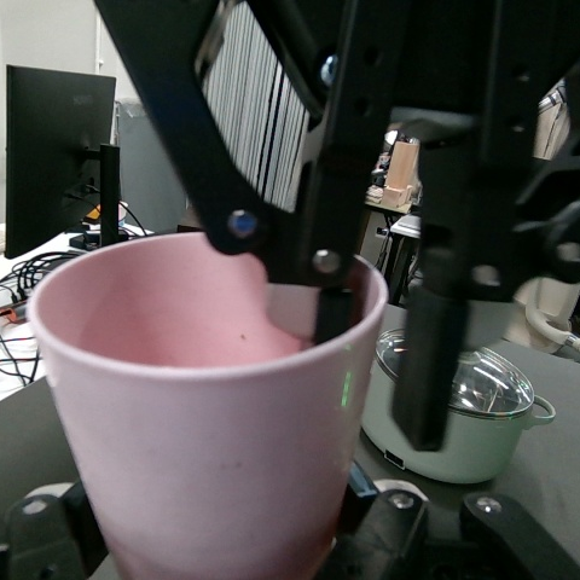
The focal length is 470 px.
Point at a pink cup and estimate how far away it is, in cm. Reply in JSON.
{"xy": [212, 431], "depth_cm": 7.8}
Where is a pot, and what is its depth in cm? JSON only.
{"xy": [493, 401], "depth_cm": 63.5}
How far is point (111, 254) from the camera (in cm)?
12.1
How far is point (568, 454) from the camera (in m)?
0.783
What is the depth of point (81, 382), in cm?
7.9
